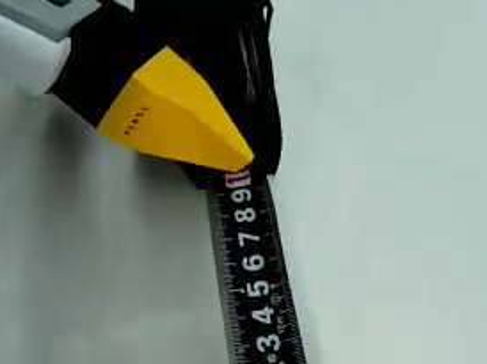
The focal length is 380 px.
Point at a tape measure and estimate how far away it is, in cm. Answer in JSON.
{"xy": [267, 352], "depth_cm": 11.0}
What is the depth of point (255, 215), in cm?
13.2
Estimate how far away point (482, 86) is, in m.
0.187
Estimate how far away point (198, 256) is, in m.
0.152
